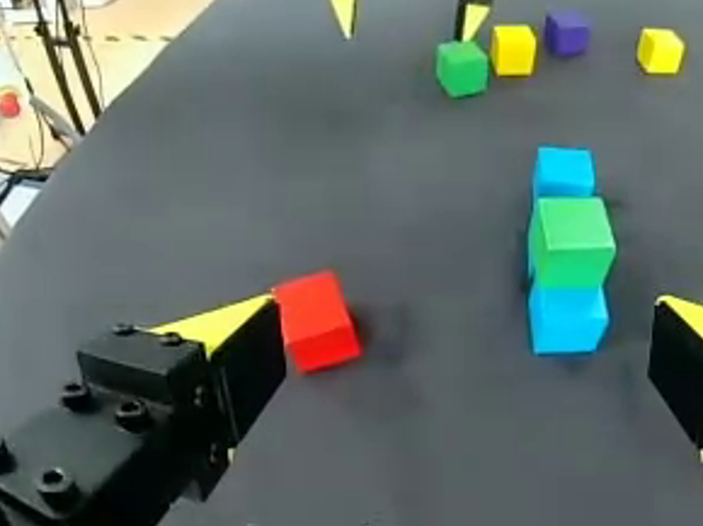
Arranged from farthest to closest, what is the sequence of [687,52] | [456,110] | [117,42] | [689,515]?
[117,42]
[687,52]
[456,110]
[689,515]

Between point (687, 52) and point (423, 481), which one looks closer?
point (423, 481)

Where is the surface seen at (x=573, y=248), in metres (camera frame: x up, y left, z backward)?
(0.004, -0.087, -0.192)

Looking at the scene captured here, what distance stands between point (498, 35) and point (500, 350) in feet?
0.857

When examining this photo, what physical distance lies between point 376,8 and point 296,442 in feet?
1.377

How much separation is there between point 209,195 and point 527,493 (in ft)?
0.798

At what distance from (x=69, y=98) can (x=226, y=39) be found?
4.391 ft

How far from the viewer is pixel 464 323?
0.244 meters

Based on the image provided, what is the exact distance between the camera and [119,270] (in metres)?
0.283

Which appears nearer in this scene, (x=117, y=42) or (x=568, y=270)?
(x=568, y=270)

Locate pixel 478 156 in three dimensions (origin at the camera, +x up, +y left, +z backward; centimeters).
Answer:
(6.8, -8.2, -31.8)

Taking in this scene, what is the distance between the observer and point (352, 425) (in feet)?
0.717

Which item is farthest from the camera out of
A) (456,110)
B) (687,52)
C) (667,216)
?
(687,52)

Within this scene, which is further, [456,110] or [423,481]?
[456,110]

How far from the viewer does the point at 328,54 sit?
41.5 cm

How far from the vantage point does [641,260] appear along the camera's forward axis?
0.251 meters

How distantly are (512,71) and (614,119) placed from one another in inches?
3.71

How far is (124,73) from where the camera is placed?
1.957 metres

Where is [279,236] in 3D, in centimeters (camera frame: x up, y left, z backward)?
(1.4, 4.1, -29.1)

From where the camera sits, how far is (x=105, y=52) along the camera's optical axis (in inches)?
83.41

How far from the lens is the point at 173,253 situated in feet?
0.947

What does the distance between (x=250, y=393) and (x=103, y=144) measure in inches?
13.00

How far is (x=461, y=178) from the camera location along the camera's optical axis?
307mm
